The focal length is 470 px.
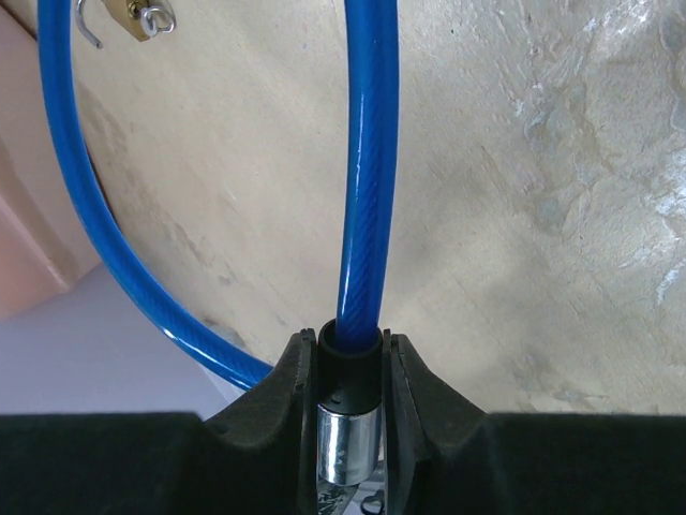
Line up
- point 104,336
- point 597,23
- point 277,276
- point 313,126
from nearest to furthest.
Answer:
1. point 597,23
2. point 313,126
3. point 277,276
4. point 104,336

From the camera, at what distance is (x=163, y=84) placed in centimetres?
32.4

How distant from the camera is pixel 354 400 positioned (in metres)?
0.138

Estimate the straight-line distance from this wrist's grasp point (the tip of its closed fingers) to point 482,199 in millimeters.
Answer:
80

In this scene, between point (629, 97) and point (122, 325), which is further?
point (122, 325)

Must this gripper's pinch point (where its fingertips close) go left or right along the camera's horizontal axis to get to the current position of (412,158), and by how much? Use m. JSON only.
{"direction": "right", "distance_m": 0.025}

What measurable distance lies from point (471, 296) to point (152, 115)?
0.942 ft

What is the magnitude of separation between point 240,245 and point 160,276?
1.336ft

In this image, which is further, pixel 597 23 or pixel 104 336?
pixel 104 336

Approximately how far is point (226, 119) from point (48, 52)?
12.6cm

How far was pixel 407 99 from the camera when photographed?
17.8 centimetres

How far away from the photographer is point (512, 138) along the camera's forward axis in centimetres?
15.6

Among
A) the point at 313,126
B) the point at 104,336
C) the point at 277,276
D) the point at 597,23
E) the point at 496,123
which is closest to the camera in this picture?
the point at 597,23

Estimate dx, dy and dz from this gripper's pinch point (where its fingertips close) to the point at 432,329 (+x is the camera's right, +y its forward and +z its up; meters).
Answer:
(0.048, 0.119, -0.014)

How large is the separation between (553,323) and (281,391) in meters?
0.142

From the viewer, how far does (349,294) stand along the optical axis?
128mm

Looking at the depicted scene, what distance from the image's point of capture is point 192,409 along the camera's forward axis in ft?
2.449

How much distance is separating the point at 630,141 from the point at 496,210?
5.7 centimetres

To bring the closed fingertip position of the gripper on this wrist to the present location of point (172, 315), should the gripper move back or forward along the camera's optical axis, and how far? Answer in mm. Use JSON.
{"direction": "forward", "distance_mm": 29}

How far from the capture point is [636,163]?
5.20 inches

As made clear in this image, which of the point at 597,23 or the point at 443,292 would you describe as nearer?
the point at 597,23

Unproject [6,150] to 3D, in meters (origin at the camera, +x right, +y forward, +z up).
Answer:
(-0.340, 0.482, 0.108)

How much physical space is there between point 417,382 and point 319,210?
0.185m

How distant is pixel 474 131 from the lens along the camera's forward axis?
0.166 metres

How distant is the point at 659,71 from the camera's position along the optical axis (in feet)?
0.376

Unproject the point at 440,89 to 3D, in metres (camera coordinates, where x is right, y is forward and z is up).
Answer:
(0.035, 0.165, 0.060)

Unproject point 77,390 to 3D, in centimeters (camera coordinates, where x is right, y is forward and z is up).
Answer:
(-40.1, 71.3, -20.1)
